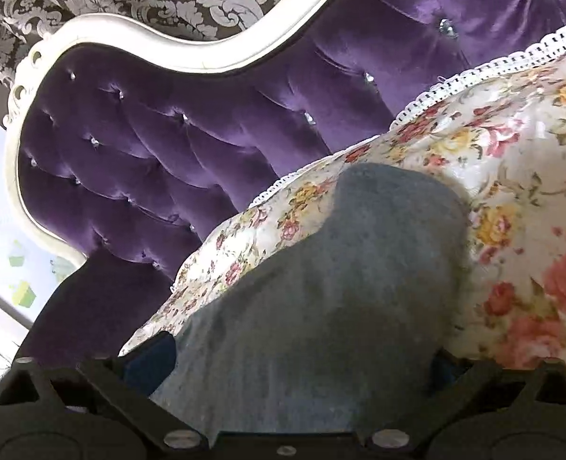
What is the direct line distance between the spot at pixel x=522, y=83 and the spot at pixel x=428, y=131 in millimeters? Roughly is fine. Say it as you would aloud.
Seventy-seven millimetres.
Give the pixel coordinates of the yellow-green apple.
Can't see any yellow-green apple.
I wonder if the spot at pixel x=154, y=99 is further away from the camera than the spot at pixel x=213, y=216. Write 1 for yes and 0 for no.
0
